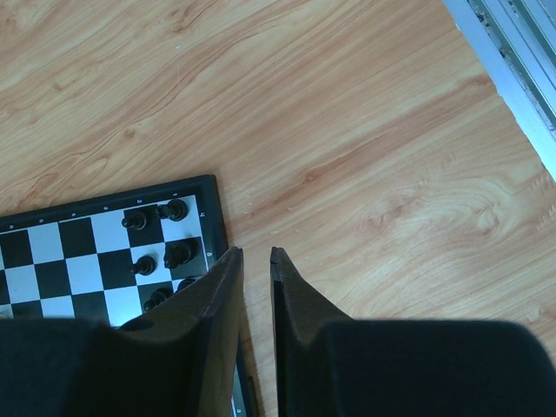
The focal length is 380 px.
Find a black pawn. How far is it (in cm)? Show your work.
Position in the image: (173, 212)
Edges: (158, 210), (188, 210)
Apparent span = 188 − 158 = 30 px
Real span ≈ 2.4 cm
Depth = focal length × real span / apparent span = 380 × 2.4 / 30 = 30.4 cm
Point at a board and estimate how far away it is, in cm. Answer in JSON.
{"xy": [63, 248], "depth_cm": 32.0}
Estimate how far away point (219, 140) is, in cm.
30.5
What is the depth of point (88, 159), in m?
0.330
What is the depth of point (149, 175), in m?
0.319
